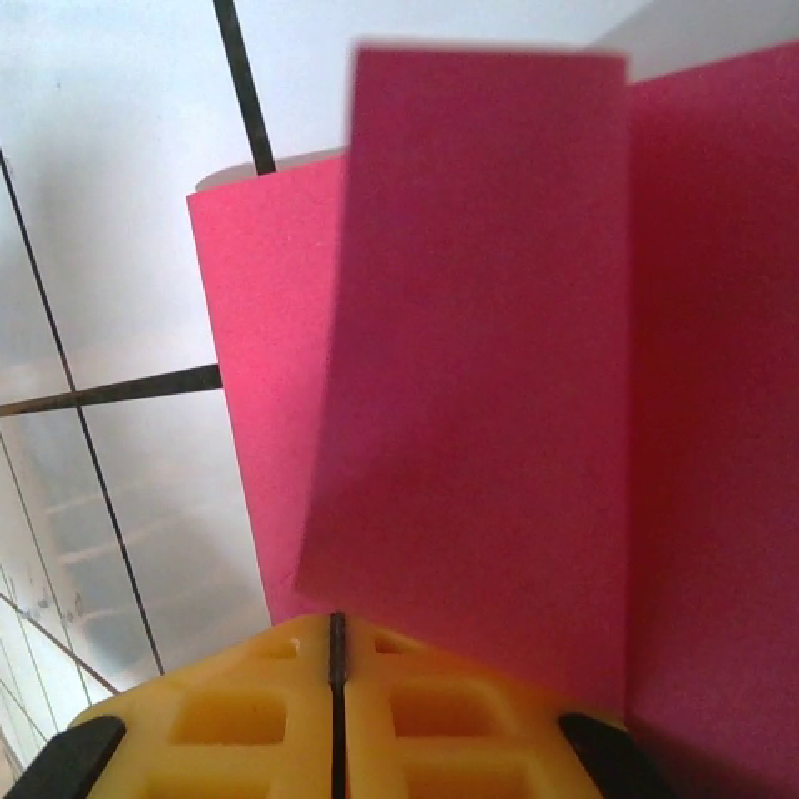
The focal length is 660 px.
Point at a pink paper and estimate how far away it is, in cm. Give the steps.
Pixel: (468, 516)
Opposite edges: (460, 650), (472, 52)
Size in pixels = √((472 - 460)² + (650 - 52)²) = 598 px
Actual size ≈ 6.2 cm
Depth = focal length × actual size / size in pixels = 660 × 6.2 / 598 = 6.8 cm
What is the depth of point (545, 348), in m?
0.058
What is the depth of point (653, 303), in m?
0.051
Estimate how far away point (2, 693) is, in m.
0.512
